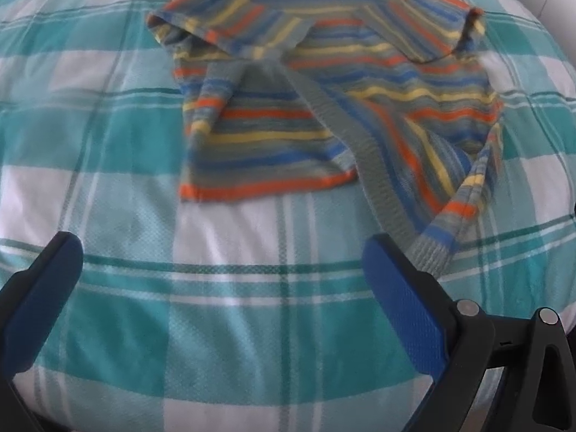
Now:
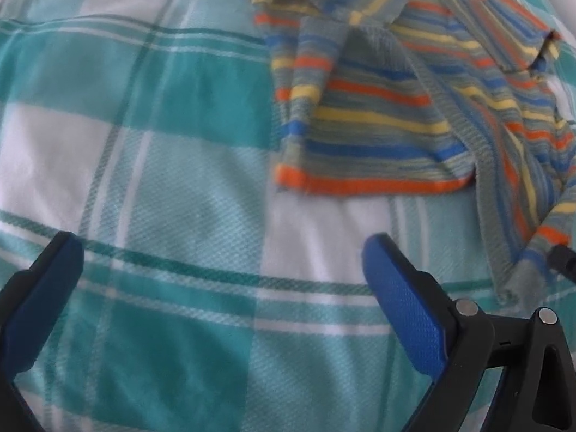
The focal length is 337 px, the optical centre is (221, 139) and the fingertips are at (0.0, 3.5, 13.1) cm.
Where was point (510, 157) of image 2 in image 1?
[409, 143]
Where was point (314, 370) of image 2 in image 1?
[218, 333]
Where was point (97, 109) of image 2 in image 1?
[63, 163]
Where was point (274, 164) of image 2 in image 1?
[180, 184]
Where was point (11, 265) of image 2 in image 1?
[12, 274]
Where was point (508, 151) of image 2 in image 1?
[406, 138]
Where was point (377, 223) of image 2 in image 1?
[266, 218]
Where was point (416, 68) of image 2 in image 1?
[299, 88]
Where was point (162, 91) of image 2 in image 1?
[106, 143]
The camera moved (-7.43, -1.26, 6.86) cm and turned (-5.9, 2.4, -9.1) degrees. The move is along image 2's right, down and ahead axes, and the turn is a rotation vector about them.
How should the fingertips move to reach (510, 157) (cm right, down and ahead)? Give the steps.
Same point in image 1: (409, 143)
Lens distortion: too large to triangulate
Depth: about 18.3 cm
Right of the camera: about 21.7 cm
Down from the camera: about 1.3 cm
From the fingertips = (right, down, depth) - fingertips = (21.7, 1.3, 18.3) - (0.0, 3.5, 13.1) = (21.7, -2.2, 5.2) cm
Would closing now pinch that exact spot? no
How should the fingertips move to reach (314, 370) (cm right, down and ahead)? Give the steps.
Same point in image 1: (218, 333)
Lens distortion: too large to triangulate
Depth: about 13.4 cm
Right of the camera: about 4.6 cm
Down from the camera: about 11.5 cm
From the fingertips = (right, down, depth) - fingertips = (4.6, 11.5, 13.4) - (0.0, 3.5, 13.1) = (4.6, 8.0, 0.3) cm
Would closing now pinch that exact spot? no
